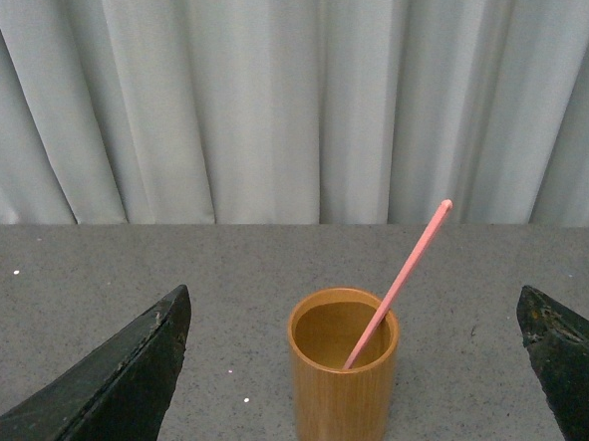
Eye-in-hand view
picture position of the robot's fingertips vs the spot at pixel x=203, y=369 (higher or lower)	higher
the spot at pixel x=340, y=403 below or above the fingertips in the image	below
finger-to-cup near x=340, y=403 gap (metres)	0.21
